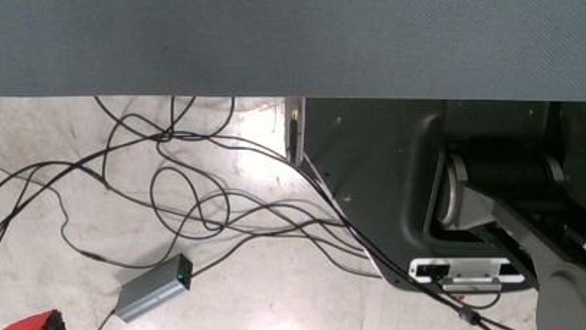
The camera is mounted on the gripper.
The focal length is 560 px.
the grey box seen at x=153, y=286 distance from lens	139 centimeters
